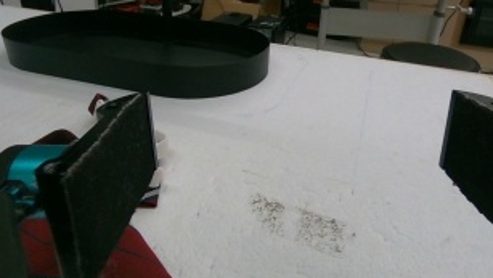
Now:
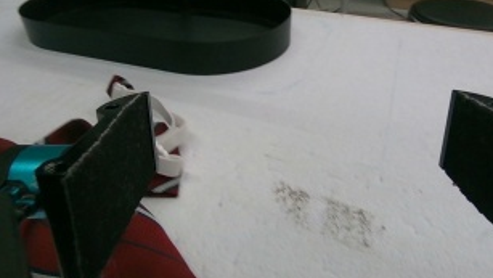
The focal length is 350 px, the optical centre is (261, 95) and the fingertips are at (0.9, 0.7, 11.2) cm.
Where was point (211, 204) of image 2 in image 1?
[189, 214]
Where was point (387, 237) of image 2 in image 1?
[358, 243]
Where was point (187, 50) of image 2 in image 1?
[169, 73]
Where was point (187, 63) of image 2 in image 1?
[168, 87]
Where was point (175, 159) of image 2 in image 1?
[158, 170]
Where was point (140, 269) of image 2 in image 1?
[118, 271]
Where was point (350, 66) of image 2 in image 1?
[324, 94]
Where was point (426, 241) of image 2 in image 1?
[393, 247]
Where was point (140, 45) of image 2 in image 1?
[123, 68]
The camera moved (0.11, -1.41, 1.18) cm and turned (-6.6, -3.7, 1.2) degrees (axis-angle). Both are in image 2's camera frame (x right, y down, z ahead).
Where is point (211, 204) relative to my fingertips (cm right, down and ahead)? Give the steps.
In image 1: (189, 214)
Lens distortion: small
With the camera's turn undone = (189, 214) rotated by (6.6, 3.7, -1.2) degrees = (216, 171)
Shift in y = 171 - 204 = -33 px
Pixels from centre = 171 - 95 = 76 px
Depth = (focal length · move down - pixels from centre · move ahead) / shift = (350 · (-1.41) - 76 · 1.18) / (-33) = (-493.5 - 89.68) / (-33) = -583.18 / (-33) = 17.7 cm
Right of the camera = (x - centre x) · depth / focal length = (211 - 261) · 17.7 / 350 = -2.5 cm
Down from the camera = (y - centre y) · depth / focal length = (204 - 95) · 17.7 / 350 = 5.5 cm
From the fingertips = (right, down, depth) - fingertips = (-2.5, 5.5, 17.7) - (0.9, 0.7, 11.2) = (-3.4, 4.8, 6.5) cm
Between the fingers? no
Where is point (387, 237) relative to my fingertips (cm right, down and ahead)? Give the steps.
In image 1: (358, 243)
Lens distortion: small
With the camera's turn undone = (358, 243) rotated by (6.6, 3.7, -1.2) degrees = (381, 198)
Shift in y = 198 - 237 = -39 px
Pixels from centre = 198 - 95 = 103 px
Depth = (focal length · move down - pixels from centre · move ahead) / shift = (350 · (-1.41) - 103 · 1.18) / (-39) = (-493.5 - 121.54) / (-39) = -615.04 / (-39) = 15.8 cm
Right of the camera = (x - centre x) · depth / focal length = (387 - 261) · 15.8 / 350 = 5.7 cm
Down from the camera = (y - centre y) · depth / focal length = (237 - 95) · 15.8 / 350 = 6.4 cm
From the fingertips = (right, down, depth) - fingertips = (5.7, 6.4, 15.8) - (0.9, 0.7, 11.2) = (4.8, 5.7, 4.6) cm
Between the fingers? no
